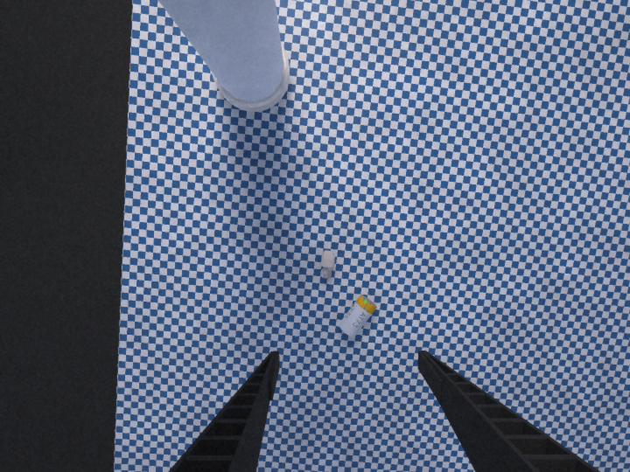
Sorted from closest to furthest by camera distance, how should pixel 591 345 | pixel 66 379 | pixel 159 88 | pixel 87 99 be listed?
pixel 159 88 → pixel 591 345 → pixel 87 99 → pixel 66 379

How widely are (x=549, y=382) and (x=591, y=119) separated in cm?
36.2

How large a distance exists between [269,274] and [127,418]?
0.281 metres

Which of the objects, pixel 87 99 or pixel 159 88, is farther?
pixel 87 99

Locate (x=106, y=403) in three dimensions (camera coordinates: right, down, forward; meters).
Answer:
(-0.854, 0.686, 1.210)

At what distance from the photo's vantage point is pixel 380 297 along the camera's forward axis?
1.307ft

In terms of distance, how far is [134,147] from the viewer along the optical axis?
1.199 feet

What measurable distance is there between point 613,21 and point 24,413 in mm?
2022

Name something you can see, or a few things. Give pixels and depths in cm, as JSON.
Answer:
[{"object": "plug", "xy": [327, 264], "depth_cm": 37.9}, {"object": "battery", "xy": [357, 315], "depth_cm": 37.4}]

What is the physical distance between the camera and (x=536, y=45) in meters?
0.369

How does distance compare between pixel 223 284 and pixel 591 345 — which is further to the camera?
pixel 591 345

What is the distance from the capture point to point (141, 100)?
36.0 centimetres

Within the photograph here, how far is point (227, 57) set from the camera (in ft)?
0.765

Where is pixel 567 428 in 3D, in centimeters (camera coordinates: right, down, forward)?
(36.8, 28.1, 43.1)

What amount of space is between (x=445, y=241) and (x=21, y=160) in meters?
1.468

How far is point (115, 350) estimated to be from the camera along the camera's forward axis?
1187 millimetres

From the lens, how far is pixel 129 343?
0.393 m

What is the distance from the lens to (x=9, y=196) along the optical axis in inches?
43.52
